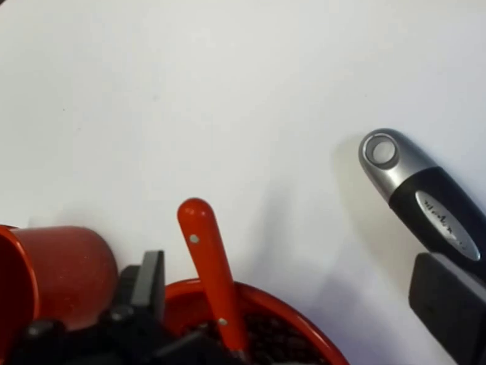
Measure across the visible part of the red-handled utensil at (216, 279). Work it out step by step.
Actual span ≈ 1.6 cm
Edge pixels: (202, 284), (231, 274)
Apparent span = √((231 - 202)² + (284 - 274)²) = 31 px
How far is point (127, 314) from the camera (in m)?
0.113
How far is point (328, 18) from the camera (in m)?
0.252
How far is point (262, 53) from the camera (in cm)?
27.3
